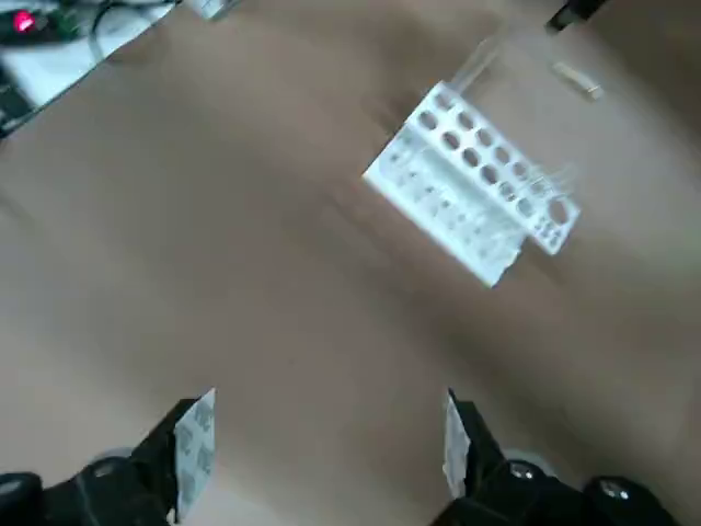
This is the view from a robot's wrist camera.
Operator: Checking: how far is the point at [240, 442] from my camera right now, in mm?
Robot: About 425 millimetres
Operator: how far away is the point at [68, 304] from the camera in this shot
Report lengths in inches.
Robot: About 15.9 inches
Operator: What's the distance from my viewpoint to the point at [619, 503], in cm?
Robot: About 8.4 centimetres
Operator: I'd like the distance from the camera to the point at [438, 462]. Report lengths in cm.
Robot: About 48.1 centimetres
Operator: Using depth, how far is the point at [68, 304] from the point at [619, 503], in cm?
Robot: About 45.7 centimetres
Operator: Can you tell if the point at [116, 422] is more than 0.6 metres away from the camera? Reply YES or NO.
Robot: NO
